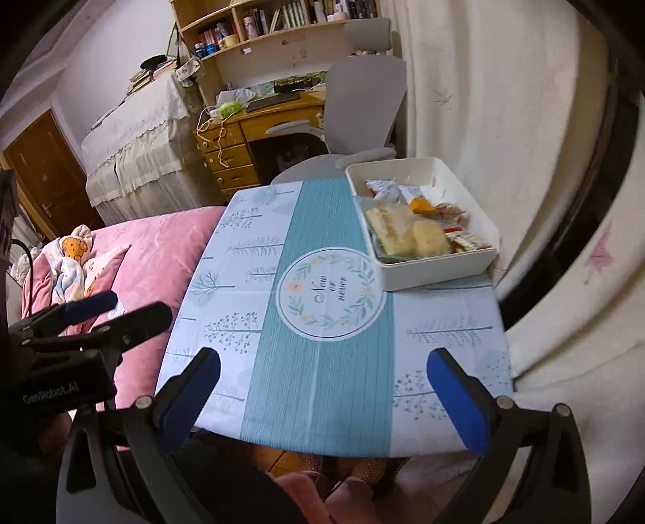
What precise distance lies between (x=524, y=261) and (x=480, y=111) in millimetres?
307

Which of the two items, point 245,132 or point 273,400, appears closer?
point 273,400

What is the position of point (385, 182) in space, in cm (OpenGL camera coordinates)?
(14.4, 22.3, -53.6)

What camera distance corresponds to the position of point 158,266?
78.8 centimetres

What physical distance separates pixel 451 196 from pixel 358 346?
1.342 feet

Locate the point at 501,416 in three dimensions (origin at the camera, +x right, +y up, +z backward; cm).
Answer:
(6.4, -4.9, -6.1)

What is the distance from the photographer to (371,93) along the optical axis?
0.750 metres

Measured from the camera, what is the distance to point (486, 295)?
1.279 feet

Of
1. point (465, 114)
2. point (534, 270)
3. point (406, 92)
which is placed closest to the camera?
point (534, 270)

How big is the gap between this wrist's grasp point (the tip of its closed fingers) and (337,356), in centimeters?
26.8

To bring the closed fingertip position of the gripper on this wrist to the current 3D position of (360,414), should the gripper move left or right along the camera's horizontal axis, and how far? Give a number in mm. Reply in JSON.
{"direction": "right", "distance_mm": 53}

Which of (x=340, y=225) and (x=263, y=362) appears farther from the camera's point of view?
(x=340, y=225)

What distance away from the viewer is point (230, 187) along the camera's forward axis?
1.545 m

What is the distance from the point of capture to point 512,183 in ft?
0.911

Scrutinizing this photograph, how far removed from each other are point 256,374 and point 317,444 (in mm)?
153

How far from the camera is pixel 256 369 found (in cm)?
38.8

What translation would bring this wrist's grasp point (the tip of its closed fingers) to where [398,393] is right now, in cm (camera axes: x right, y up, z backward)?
(11.0, -13.6, -20.1)

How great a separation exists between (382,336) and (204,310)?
0.359m

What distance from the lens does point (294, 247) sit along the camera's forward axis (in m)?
0.534

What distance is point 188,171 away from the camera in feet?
4.451

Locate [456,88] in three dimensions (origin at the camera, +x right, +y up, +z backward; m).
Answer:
(0.301, 0.428, -0.375)

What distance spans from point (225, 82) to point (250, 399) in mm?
2009

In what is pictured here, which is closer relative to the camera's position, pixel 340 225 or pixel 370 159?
pixel 340 225

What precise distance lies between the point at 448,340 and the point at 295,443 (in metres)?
0.289

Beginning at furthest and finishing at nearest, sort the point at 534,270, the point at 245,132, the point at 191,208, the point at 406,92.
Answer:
the point at 191,208, the point at 245,132, the point at 406,92, the point at 534,270

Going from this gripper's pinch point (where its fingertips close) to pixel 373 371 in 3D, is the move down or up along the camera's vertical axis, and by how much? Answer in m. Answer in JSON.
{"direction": "down", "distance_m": 0.107}

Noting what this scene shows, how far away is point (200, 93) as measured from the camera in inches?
46.79
